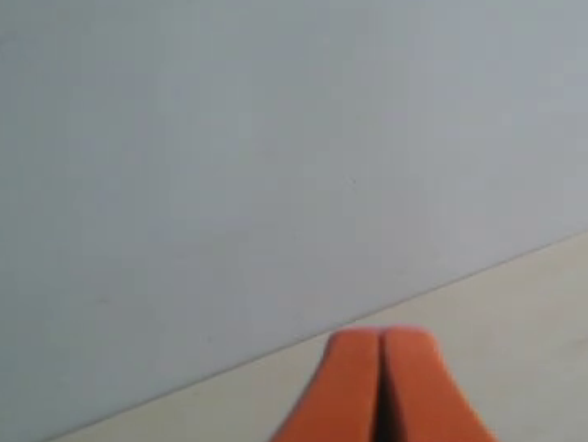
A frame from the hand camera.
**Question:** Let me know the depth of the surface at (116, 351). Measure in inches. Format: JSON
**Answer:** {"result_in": 28.3}

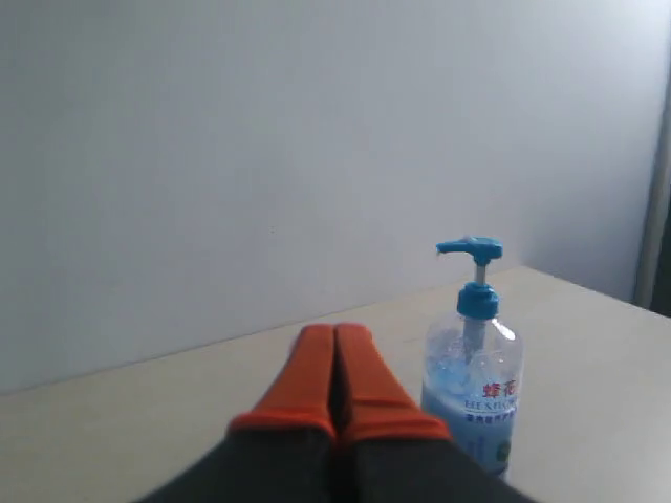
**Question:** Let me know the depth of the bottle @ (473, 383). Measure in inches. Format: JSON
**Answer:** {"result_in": 17.4}

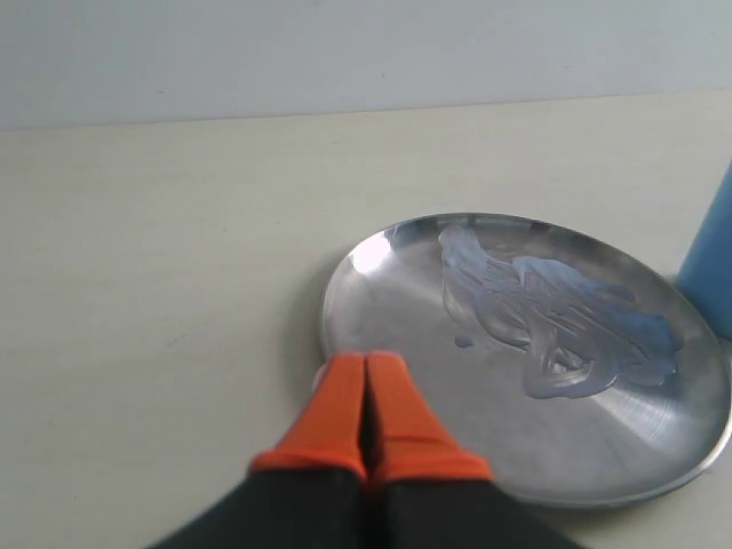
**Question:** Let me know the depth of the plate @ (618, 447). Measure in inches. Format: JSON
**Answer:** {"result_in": 12.1}

